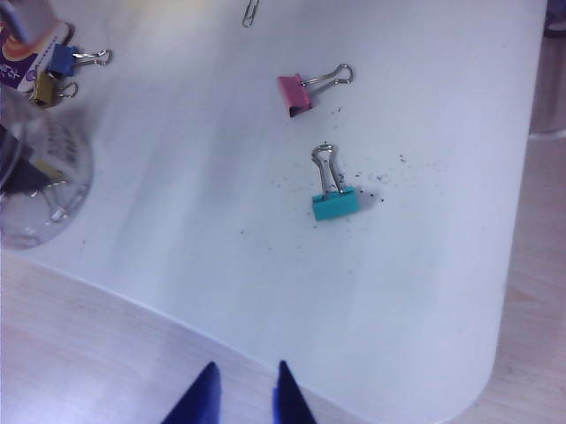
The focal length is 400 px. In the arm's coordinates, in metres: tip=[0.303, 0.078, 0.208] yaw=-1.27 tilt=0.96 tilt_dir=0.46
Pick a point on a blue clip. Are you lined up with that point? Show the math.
Blue clip: pixel (337, 202)
Going straight down, the gripper lands at: (327, 373)
Offset right in the picture ≈ 0.011 m
Offset up in the picture ≈ 0.090 m
Picture right, in the arm's axes = (cos(yaw), sin(yaw)) = (cos(-1.27), sin(-1.27)) = (0.296, -0.955)
Picture up, in the arm's axes = (-sin(yaw), cos(yaw)) = (0.955, 0.296)
Move = offset right × picture right + offset up × picture up = 0.011 × (0.296, -0.955) + 0.090 × (0.955, 0.296) = (0.089, 0.016) m
Goal = tip + move = (0.303, 0.078) + (0.089, 0.016) = (0.392, 0.094) m
Distance to move = √(0.089² + 0.016²) = 0.090 m
Lined up (within 0.02 m)? 0.090 ≥ 0.02, so no
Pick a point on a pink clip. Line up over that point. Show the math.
Pink clip: pixel (294, 87)
Going straight down, the gripper lands at: (327, 373)
Offset right in the picture ≈ -0.016 m
Offset up in the picture ≈ 0.172 m
Picture right, in the arm's axes = (cos(yaw), sin(yaw)) = (cos(-1.27), sin(-1.27)) = (0.296, -0.955)
Picture up, in the arm's axes = (-sin(yaw), cos(yaw)) = (0.955, 0.296)
Move = offset right × picture right + offset up × picture up = -0.016 × (0.296, -0.955) + 0.172 × (0.955, 0.296) = (0.160, 0.066) m
Goal = tip + move = (0.303, 0.078) + (0.160, 0.066) = (0.463, 0.144) m
Distance to move = √(0.160² + 0.066²) = 0.173 m
Lined up before moving (within 0.02 m)? 0.173 ≥ 0.02, so no
